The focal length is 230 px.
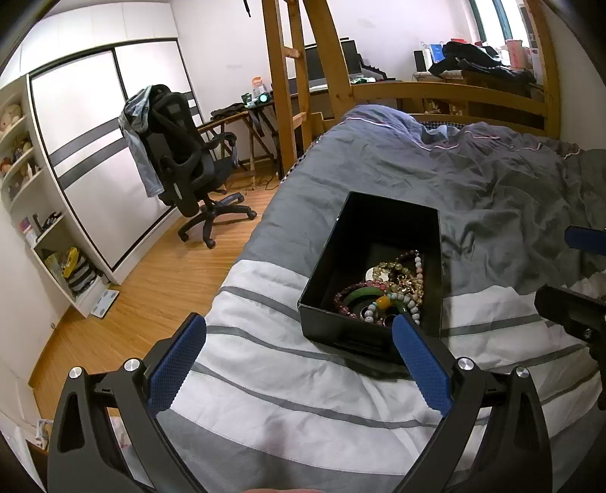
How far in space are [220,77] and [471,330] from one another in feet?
8.991

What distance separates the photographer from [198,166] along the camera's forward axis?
1216mm

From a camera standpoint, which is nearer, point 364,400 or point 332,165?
point 364,400

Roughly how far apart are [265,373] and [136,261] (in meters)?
1.924

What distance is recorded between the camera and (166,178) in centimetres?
115.9

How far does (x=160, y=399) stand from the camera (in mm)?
60

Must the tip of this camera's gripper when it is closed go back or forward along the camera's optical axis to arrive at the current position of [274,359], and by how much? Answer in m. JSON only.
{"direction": "forward", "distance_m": 0.054}

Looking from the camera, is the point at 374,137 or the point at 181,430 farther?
the point at 374,137

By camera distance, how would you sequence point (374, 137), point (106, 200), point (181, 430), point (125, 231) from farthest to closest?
1. point (125, 231)
2. point (106, 200)
3. point (374, 137)
4. point (181, 430)

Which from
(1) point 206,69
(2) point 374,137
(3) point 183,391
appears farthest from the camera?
(1) point 206,69

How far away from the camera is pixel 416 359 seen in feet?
0.273

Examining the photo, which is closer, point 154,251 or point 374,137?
point 374,137

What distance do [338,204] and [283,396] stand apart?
269mm

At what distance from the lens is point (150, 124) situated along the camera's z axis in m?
0.929

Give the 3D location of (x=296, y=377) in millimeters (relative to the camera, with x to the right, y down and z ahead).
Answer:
(-4, 103, 173)

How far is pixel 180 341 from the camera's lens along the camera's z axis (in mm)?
82

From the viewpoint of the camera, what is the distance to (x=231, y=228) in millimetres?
1565

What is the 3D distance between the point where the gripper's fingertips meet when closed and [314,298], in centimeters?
8.2

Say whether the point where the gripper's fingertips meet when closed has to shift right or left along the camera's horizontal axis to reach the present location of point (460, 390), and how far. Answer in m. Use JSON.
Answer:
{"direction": "right", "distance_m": 0.052}

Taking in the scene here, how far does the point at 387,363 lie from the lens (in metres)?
0.189

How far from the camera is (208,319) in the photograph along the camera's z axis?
0.228 meters

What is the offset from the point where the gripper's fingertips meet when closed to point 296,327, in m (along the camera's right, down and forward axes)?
(-0.004, 0.038, 0.091)

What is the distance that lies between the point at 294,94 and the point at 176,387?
6.762 feet

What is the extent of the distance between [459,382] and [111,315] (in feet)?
5.831

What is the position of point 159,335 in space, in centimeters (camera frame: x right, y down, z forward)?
(-71.7, 41.7, 97.7)

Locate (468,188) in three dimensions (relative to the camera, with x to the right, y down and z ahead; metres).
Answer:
(0.310, -0.118, 0.341)

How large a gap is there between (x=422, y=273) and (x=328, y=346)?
5.76 inches
